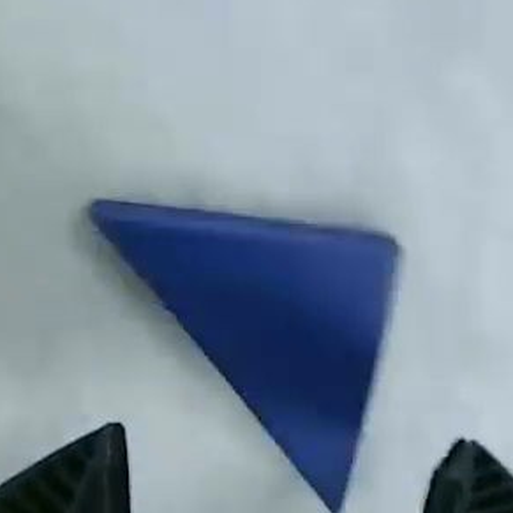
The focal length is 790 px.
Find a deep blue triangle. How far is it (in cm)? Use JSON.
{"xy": [272, 321], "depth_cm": 12.2}
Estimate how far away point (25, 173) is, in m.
0.120
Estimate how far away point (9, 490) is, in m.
0.107
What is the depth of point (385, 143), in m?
0.116
